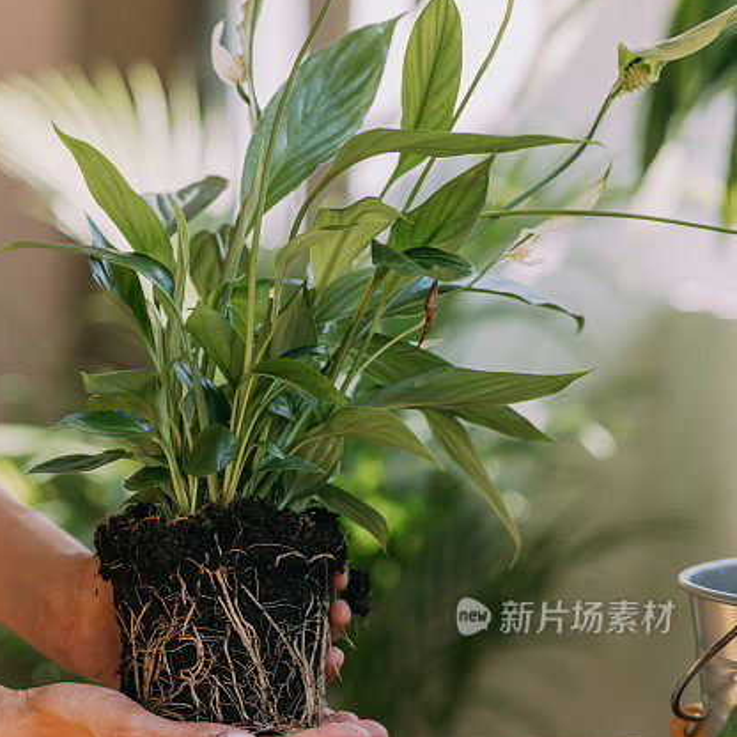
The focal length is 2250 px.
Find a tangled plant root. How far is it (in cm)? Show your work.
Position in the image: (224, 610)
Edge pixels: (100, 528), (323, 674)
Apparent size = √((323 − 100)² + (674 − 528)²) = 267 px
Real size ≈ 13.1 cm
Depth = focal length × real size / apparent size = 2250 × 13.1 / 267 = 110.4 cm
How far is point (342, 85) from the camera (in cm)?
105.1
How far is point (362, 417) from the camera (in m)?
1.036
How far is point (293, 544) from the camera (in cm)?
109.4
